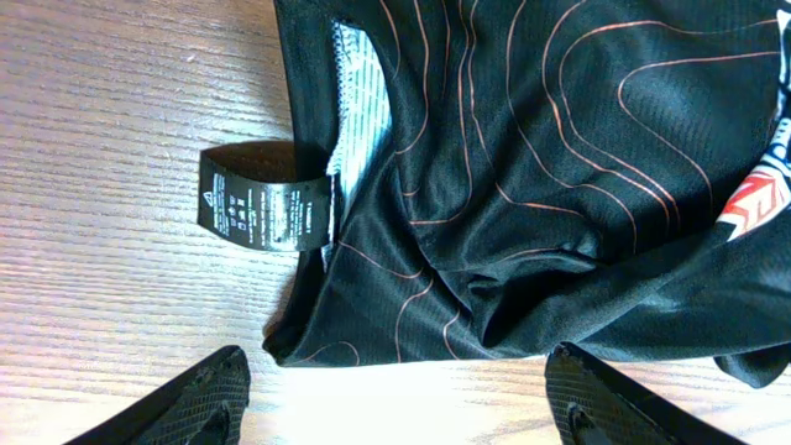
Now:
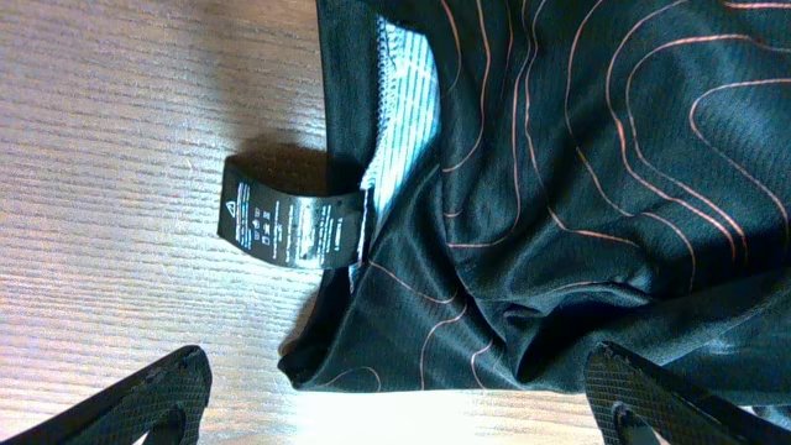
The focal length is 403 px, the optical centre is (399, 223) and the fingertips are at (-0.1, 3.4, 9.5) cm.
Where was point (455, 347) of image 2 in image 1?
[427, 321]
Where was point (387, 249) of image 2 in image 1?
[355, 229]
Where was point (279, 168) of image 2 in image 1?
[253, 157]
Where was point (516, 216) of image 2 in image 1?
[468, 193]
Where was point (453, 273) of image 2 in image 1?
[416, 249]
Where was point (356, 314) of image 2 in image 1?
[330, 292]
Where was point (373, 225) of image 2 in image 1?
[342, 209]
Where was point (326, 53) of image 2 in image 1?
[287, 50]
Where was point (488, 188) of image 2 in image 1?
[442, 168]
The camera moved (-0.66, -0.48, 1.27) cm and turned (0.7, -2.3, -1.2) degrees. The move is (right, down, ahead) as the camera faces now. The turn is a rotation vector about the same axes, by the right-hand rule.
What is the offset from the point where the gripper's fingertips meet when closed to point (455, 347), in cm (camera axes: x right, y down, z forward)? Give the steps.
Match in image 1: (427, 321)
Lens distortion: small
Without the rotation = (427, 321) rotated by (-0.7, 2.3, 1.2) degrees = (441, 327)
Disparity in y = 327 - 347 = -20 px
Pixels from centre = 327 - 223 = 104 px
Depth = (focal length * move down - pixels from centre * move ahead) / disparity = (403 * (-0.48) - 104 * 1.27) / (-20) = (-193.44 - 132.08) / (-20) = -325.52 / (-20) = 16.3 cm
Right of the camera = (x - centre x) * depth / focal length = (455 - 399) * 16.3 / 403 = 2.3 cm
Down from the camera = (y - centre y) * depth / focal length = (347 - 223) * 16.3 / 403 = 5.0 cm
Offset = (right, down, depth) - fingertips = (2.3, 5.0, 16.3) - (-0.1, 3.4, 9.5) = (2.4, 1.6, 6.8) cm
Would closing now pinch that exact spot? no
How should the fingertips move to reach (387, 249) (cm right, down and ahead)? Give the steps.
Match in image 1: (355, 229)
Lens distortion: small
Without the rotation = (355, 229) rotated by (-0.7, 2.3, 1.2) degrees = (371, 233)
Disparity in x = 371 - 387 = -16 px
Pixels from centre = 371 - 399 = -28 px
Depth = (focal length * move right - pixels from centre * move ahead) / disparity = (403 * (-0.66) - (-28) * 1.27) / (-16) = (-265.98 - (-35.56)) / (-16) = -230.42 / (-16) = 14.4 cm
Right of the camera = (x - centre x) * depth / focal length = (387 - 399) * 14.4 / 403 = -0.4 cm
Down from the camera = (y - centre y) * depth / focal length = (249 - 223) * 14.4 / 403 = 0.9 cm
Offset = (right, down, depth) - fingertips = (-0.4, 0.9, 14.4) - (-0.1, 3.4, 9.5) = (-0.3, -2.5, 4.9) cm
Would closing now pinch that exact spot? no
